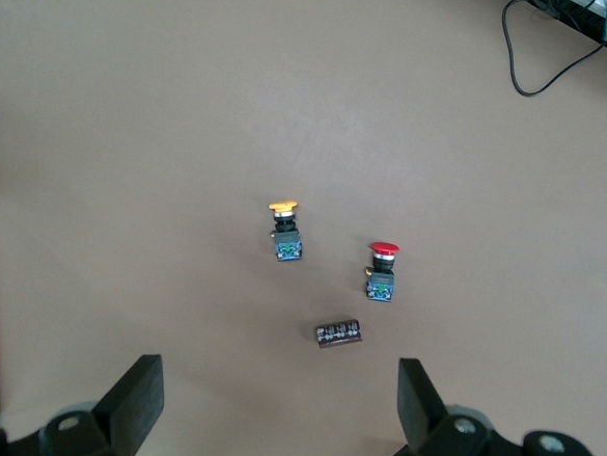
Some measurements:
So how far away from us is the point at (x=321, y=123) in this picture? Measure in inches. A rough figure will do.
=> 22 in
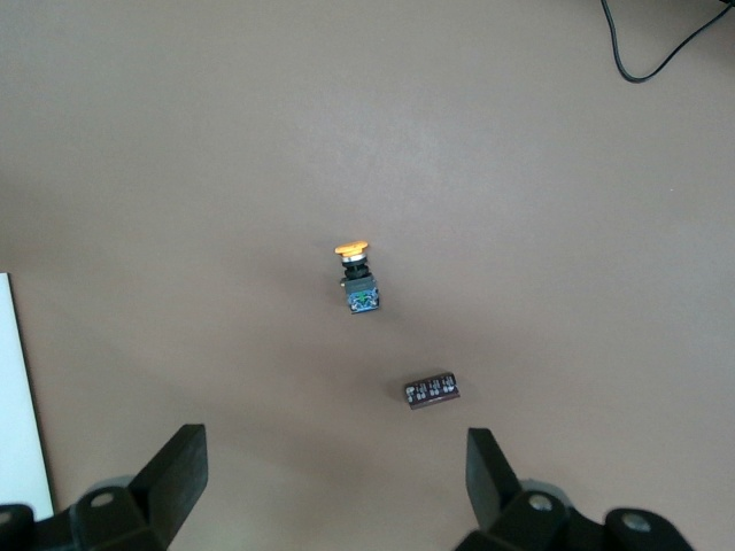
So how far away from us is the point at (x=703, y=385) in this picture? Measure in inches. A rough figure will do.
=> 21 in
